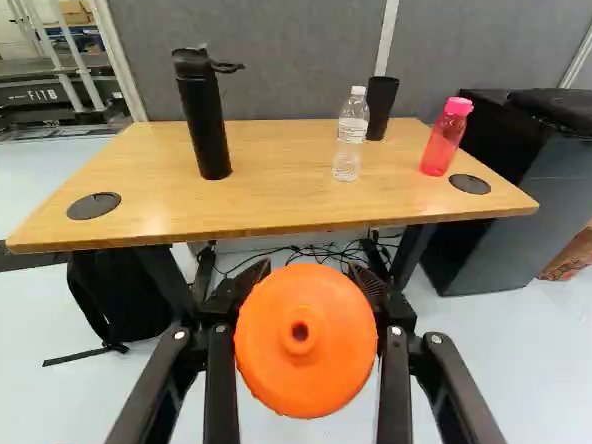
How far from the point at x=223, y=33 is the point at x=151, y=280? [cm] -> 91.2 centimeters
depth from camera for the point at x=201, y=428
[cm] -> 76.6 centimeters
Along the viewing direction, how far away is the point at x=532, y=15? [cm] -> 79.1 centimeters
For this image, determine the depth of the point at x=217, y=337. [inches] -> 4.7 inches
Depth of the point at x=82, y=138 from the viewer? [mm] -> 2585 millimeters
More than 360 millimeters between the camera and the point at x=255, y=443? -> yes
